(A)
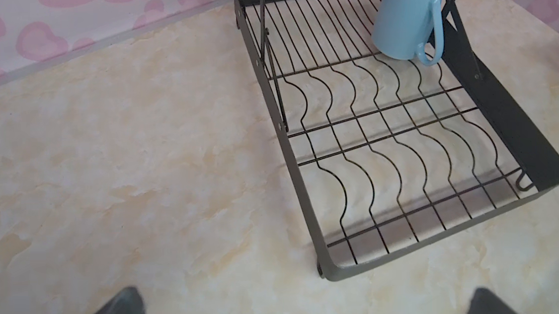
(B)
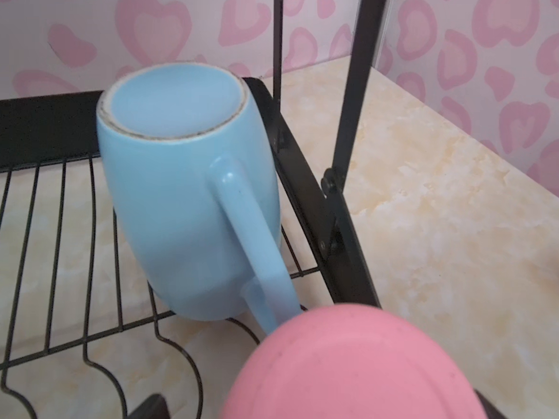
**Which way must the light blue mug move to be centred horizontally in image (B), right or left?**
right

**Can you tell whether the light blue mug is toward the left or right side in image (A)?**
right

